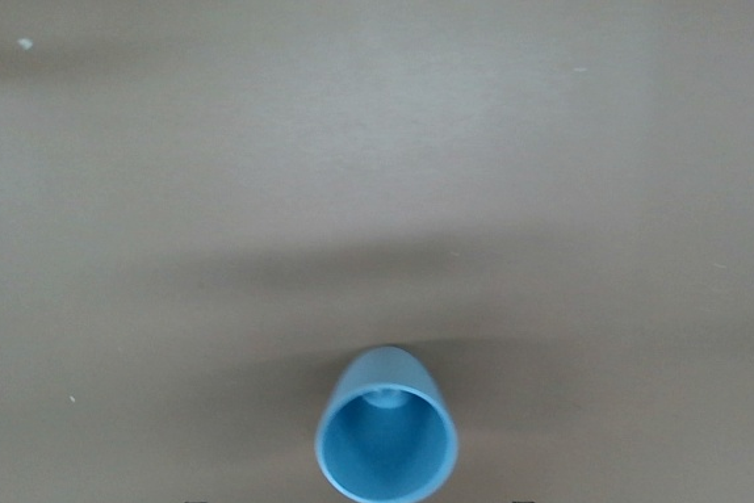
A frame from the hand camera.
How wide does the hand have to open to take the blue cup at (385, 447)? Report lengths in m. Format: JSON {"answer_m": 0.081}
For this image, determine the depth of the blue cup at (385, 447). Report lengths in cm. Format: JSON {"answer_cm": 35.6}
